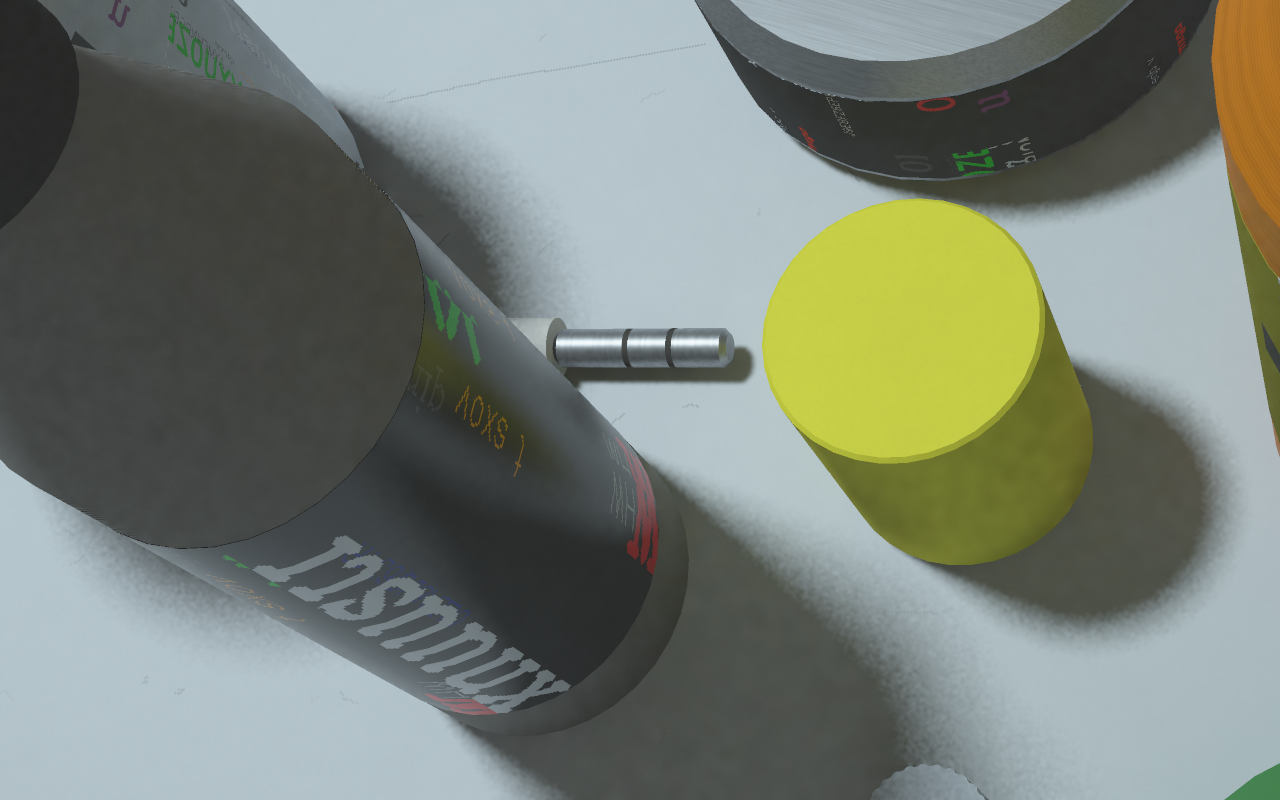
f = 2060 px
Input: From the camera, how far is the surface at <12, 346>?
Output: ~0.205 m.
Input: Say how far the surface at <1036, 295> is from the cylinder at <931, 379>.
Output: ~0.018 m.
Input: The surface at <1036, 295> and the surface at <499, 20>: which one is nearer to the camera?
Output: The surface at <1036, 295>.
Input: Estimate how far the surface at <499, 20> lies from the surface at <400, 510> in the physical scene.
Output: ~0.155 m.
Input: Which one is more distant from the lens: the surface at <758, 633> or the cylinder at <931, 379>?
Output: The surface at <758, 633>.
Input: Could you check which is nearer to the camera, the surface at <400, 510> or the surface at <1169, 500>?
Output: The surface at <400, 510>.
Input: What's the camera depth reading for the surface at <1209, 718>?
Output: ~0.289 m.
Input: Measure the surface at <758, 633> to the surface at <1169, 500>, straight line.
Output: ~0.065 m.
